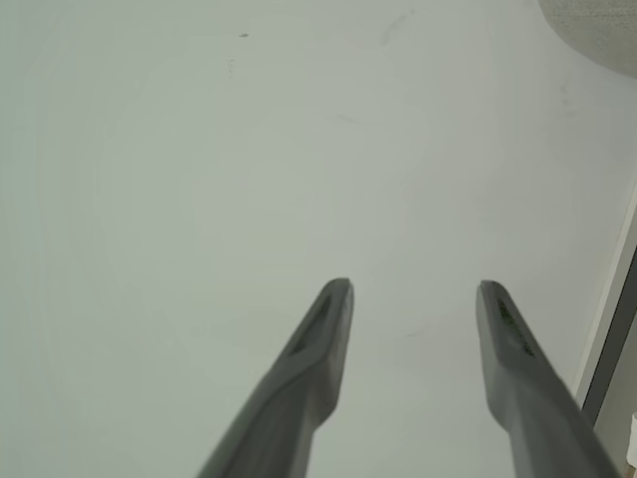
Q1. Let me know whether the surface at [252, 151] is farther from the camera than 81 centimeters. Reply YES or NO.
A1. NO

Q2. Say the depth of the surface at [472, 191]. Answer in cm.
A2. Approximately 57.7 centimeters

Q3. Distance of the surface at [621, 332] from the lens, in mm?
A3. Approximately 648 millimeters

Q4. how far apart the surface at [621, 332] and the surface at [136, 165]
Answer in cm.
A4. Approximately 76.8 centimeters

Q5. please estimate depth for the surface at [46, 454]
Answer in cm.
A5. Approximately 80.4 centimeters

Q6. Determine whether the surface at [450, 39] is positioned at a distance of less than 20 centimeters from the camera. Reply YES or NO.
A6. NO

